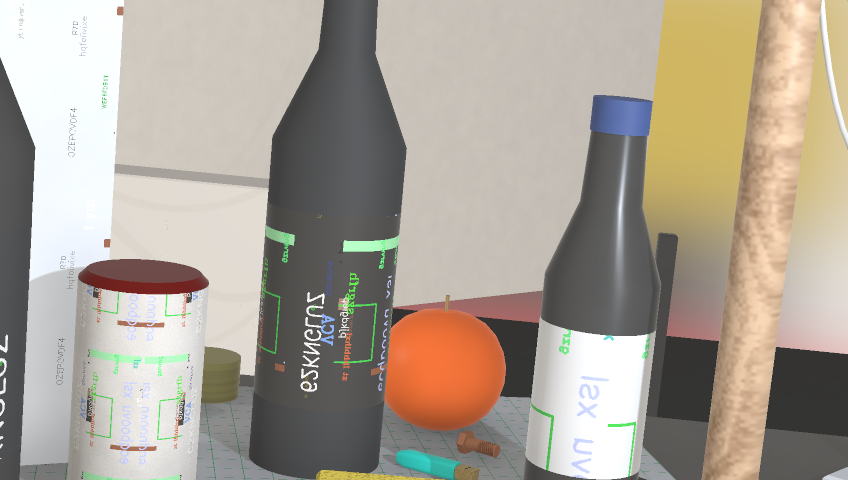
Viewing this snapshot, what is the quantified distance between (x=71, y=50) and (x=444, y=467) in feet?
1.02

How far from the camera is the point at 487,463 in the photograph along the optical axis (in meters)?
0.93

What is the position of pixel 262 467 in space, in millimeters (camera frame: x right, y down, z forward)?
(-92, 129, 882)

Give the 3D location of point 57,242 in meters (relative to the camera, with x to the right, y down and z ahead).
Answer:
(-0.196, 0.001, 0.833)

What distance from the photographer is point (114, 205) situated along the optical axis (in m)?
3.14

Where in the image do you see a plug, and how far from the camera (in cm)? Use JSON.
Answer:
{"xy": [436, 465], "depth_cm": 89.3}

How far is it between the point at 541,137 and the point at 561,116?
127mm

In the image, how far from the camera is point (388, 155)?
85.3 cm

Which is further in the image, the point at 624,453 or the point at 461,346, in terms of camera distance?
the point at 461,346

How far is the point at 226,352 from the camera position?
3.369 feet

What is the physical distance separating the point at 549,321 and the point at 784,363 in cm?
449.5

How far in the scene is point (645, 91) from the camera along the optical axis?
20.229ft

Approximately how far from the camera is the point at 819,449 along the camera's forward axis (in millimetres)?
1027

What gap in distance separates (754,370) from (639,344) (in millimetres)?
74

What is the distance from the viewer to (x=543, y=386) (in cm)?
79.6

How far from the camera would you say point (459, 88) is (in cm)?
545.8

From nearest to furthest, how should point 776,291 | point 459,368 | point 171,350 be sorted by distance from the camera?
point 776,291
point 171,350
point 459,368

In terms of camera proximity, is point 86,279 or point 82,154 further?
point 82,154
